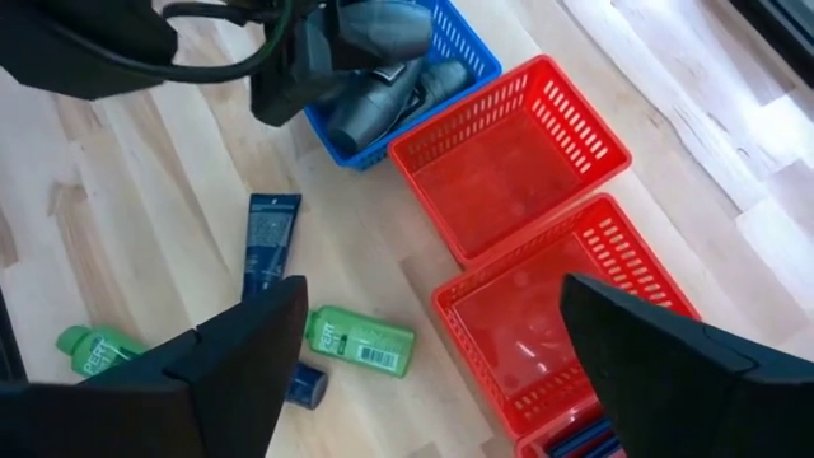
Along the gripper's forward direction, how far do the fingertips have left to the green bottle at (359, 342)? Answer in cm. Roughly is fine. 17 centimetres
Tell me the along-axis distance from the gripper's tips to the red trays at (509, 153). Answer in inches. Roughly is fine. 11 inches
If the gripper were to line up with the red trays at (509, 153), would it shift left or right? right
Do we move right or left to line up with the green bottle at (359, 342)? left
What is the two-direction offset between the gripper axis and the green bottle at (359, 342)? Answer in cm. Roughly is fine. 5 centimetres left, then 13 centimetres down
